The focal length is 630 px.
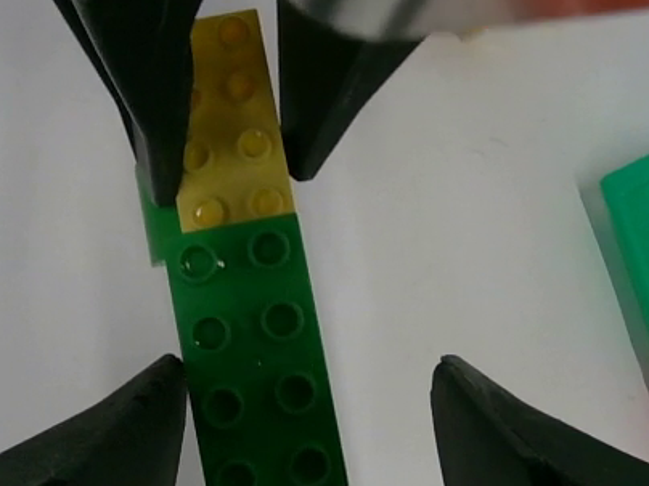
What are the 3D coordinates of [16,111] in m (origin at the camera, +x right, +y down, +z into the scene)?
(-0.192, -0.082, 0.394)

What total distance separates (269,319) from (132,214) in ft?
0.847

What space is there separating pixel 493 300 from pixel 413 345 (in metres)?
0.058

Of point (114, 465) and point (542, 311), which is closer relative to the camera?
point (114, 465)

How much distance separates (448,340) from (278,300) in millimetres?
245

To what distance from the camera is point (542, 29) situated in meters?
0.467

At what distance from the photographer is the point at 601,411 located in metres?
0.359

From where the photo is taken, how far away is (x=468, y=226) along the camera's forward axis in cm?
39.7

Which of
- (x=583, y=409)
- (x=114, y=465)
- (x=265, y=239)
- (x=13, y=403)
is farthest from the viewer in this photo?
(x=583, y=409)

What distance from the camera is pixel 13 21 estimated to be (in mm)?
419

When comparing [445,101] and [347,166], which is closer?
[347,166]

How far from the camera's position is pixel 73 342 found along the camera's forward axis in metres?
0.342

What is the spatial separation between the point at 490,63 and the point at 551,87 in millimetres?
46

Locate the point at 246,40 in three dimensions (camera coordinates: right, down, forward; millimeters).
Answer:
(-22, -57, 180)

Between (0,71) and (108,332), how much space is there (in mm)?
190

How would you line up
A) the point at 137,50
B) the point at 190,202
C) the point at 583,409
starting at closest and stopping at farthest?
the point at 137,50 < the point at 190,202 < the point at 583,409

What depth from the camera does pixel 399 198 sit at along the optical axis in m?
0.399

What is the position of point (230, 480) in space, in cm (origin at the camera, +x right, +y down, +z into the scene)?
(-2.1, 5.2, 13.5)

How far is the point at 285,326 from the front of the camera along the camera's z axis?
0.141 metres

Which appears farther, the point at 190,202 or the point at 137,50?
the point at 190,202

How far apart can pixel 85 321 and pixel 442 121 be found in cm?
25.7

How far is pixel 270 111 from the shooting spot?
0.582 ft

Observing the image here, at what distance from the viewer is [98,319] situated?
34.9cm
